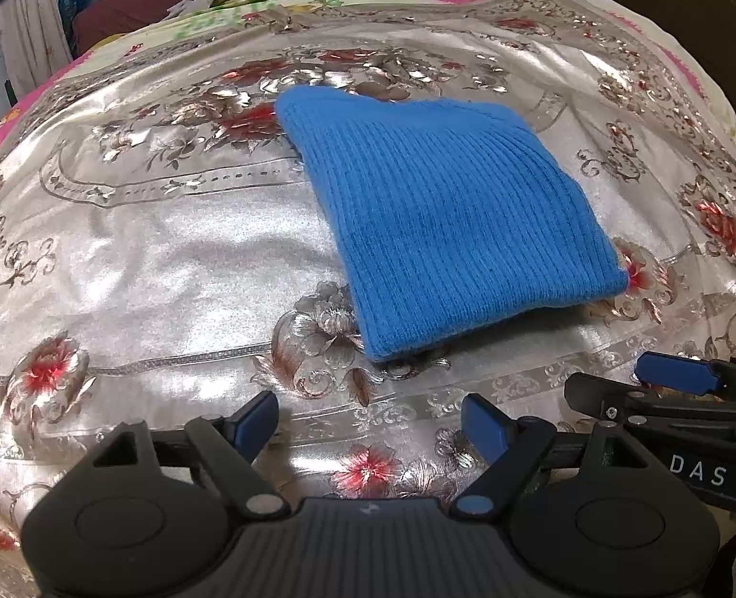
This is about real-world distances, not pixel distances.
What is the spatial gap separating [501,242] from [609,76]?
56.7 cm

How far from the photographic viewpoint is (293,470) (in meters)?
0.15

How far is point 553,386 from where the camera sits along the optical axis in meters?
0.18

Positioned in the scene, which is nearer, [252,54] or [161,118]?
[161,118]

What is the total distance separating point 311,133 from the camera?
240 millimetres

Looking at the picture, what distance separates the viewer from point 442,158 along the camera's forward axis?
8.43 inches

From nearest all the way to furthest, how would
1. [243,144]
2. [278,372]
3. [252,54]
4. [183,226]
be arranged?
[278,372]
[183,226]
[243,144]
[252,54]

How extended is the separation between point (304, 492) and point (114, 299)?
18.4 centimetres

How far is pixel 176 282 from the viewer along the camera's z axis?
0.21 metres

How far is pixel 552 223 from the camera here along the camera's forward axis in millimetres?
197

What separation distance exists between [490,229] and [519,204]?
3.2cm

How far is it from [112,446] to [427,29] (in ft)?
2.39

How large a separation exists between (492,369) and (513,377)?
13 mm

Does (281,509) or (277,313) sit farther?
(277,313)

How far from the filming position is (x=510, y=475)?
0.07m

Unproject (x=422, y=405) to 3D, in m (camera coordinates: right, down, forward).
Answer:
(0.027, 0.052, 0.170)

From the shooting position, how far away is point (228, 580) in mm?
38

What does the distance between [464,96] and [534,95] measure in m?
0.10

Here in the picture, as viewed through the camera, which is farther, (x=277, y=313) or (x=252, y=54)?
(x=252, y=54)

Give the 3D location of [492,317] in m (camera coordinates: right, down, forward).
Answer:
(0.064, 0.009, 0.177)

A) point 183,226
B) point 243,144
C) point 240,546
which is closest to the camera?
point 240,546

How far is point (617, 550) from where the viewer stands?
3.8 cm

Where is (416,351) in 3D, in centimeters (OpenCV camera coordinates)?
(2.5, 2.7, 18.6)
